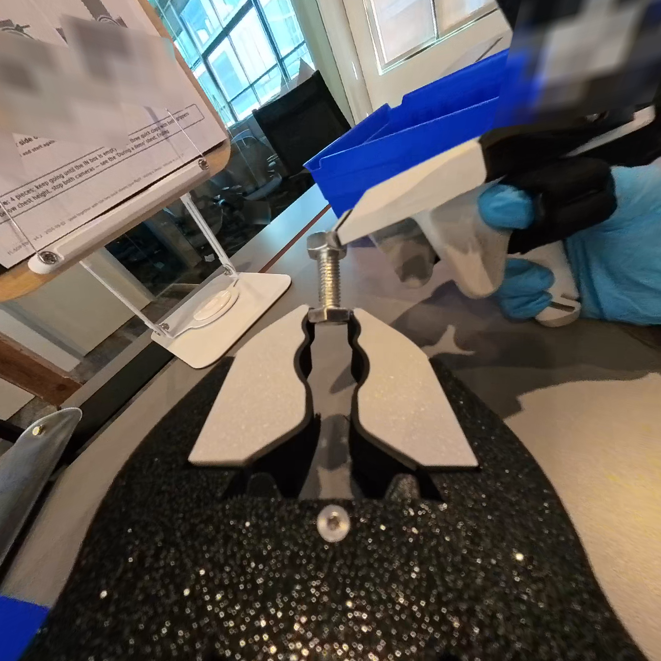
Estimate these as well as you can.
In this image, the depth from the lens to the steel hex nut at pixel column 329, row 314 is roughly 11 cm.
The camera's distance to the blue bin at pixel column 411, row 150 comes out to 27 cm.
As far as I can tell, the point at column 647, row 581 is 9 cm from the camera.
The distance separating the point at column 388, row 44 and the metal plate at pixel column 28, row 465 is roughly 474 cm.
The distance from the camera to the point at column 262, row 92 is 451 cm.
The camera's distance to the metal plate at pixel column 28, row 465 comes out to 29 cm.
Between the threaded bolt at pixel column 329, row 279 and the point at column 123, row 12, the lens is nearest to the threaded bolt at pixel column 329, row 279.
